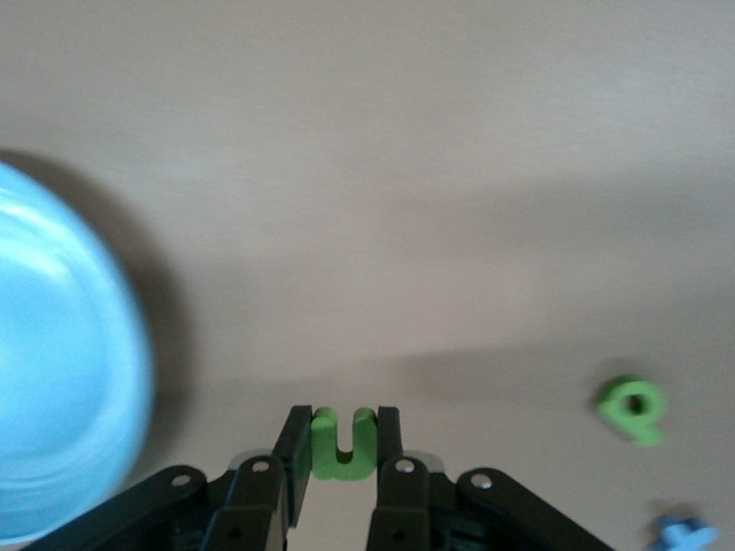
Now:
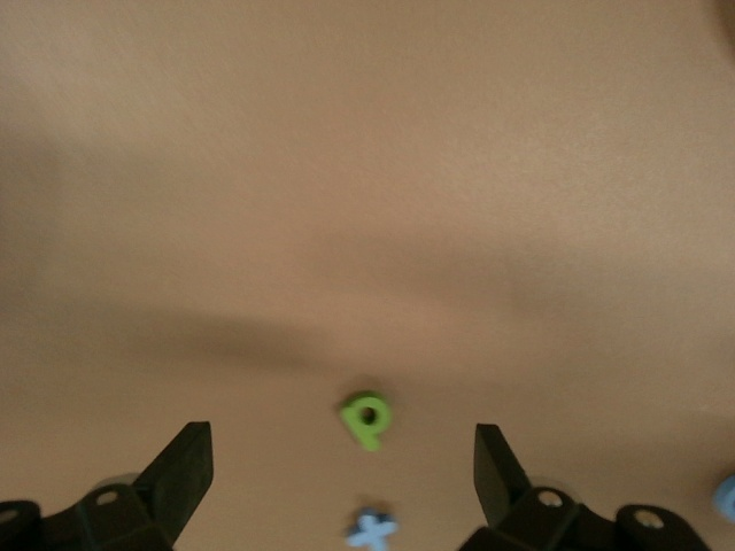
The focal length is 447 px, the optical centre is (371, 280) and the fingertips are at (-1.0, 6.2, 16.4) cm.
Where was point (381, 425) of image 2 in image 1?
[656, 412]
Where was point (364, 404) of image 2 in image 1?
[625, 392]
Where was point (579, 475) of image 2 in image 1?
out of view
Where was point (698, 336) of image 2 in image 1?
out of view
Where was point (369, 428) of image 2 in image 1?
[641, 419]
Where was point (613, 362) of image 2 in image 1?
out of view
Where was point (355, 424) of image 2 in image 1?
[622, 418]
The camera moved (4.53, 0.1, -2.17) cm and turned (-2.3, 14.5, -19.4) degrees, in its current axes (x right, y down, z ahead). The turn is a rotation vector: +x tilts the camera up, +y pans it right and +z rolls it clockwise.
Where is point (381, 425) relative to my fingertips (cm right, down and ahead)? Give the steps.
In image 1: (656, 412)
Lens distortion: small
With the camera's turn undone = (656, 412) rotated by (2.3, -14.5, 19.4) degrees = (468, 440)
Disparity in x = 468 − 381 = 87 px
Pixels from centre = 468 − 371 = 97 px
Depth = (focal length × move right − pixels from centre × move ahead) ÷ disparity = (447 × 4.53 − 97 × (-2.17)) ÷ 87 = (2024.91 − (-210.49)) ÷ 87 = 2235.4 ÷ 87 = 25.7 cm
Right of the camera = (x − centre x) × depth ÷ focal length = (381 − 371) × 25.7 ÷ 447 = 0.6 cm
Down from the camera = (y − centre y) × depth ÷ focal length = (425 − 280) × 25.7 ÷ 447 = 8.3 cm
Offset = (right, down, depth) − fingertips = (0.6, 8.3, 25.7) − (-1.0, 6.2, 16.4) = (1.6, 2.1, 9.3) cm
Would the fingertips close on that exact spot? no
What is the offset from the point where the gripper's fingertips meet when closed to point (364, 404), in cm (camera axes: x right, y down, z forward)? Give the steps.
In image 1: (625, 392)
Lens distortion: small
With the camera's turn undone = (625, 392) rotated by (2.3, -14.5, 19.4) degrees = (450, 416)
Disparity in x = 450 − 364 = 86 px
Pixels from centre = 450 − 371 = 79 px
Depth = (focal length × move right − pixels from centre × move ahead) ÷ disparity = (447 × 4.53 − 79 × (-2.17)) ÷ 86 = (2024.91 − (-171.43)) ÷ 86 = 2196.34 ÷ 86 = 25.5 cm
Right of the camera = (x − centre x) × depth ÷ focal length = (364 − 371) × 25.5 ÷ 447 = -0.4 cm
Down from the camera = (y − centre y) × depth ÷ focal length = (404 − 280) × 25.5 ÷ 447 = 7.1 cm
Offset = (right, down, depth) − fingertips = (-0.4, 7.1, 25.5) − (-1.0, 6.2, 16.4) = (0.6, 0.9, 9.1) cm
Would the fingertips close on that exact spot? no
